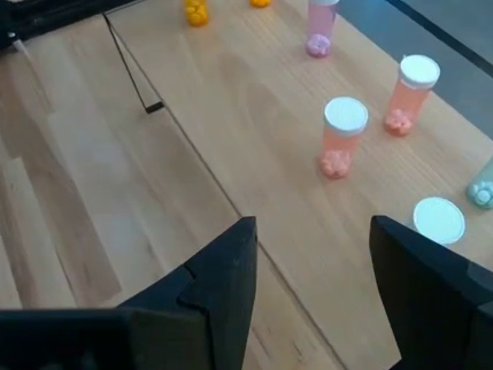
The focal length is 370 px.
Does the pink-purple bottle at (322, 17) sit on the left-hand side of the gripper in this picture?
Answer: No
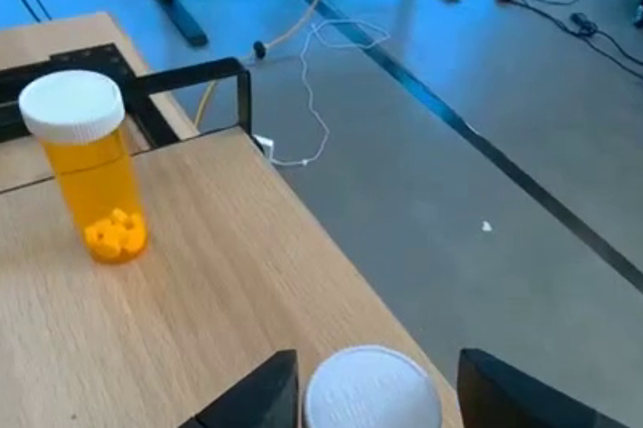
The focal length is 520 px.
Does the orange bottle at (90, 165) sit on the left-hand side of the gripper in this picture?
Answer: Yes
